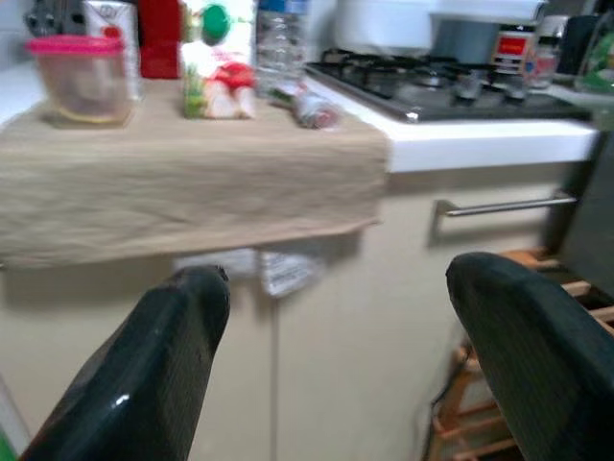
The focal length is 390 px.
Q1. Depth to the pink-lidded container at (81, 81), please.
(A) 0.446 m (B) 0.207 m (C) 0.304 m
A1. C

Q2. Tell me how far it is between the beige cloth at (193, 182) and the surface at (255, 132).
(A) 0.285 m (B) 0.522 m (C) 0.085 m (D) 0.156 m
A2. C

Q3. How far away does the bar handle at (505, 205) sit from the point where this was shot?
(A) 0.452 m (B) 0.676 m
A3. A

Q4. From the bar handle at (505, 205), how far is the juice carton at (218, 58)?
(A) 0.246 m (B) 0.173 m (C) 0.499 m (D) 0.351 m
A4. D

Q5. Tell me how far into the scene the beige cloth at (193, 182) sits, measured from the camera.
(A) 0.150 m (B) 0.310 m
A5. B

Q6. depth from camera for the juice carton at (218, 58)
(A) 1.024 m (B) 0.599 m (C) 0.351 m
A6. C

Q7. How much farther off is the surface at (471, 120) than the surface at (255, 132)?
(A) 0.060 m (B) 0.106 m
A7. B

